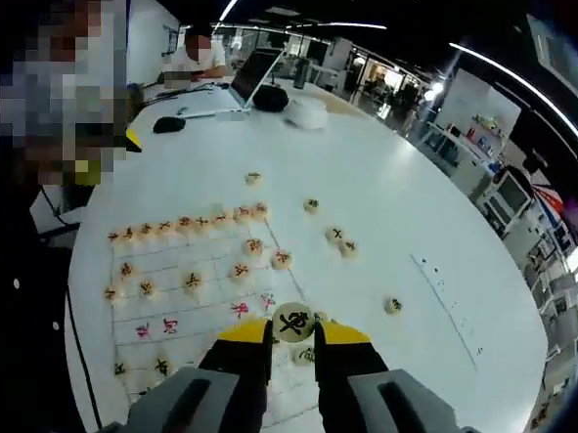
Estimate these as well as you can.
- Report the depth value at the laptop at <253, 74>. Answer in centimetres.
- It's roughly 61.8 centimetres from the lens.
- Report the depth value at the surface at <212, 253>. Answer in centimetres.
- It's roughly 25.7 centimetres from the lens.
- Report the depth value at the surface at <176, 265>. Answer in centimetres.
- It's roughly 23.2 centimetres from the lens.
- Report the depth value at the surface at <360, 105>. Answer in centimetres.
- It's roughly 447.9 centimetres from the lens.
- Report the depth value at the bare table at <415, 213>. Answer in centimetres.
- It's roughly 42.1 centimetres from the lens.
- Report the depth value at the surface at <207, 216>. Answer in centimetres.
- It's roughly 29.9 centimetres from the lens.
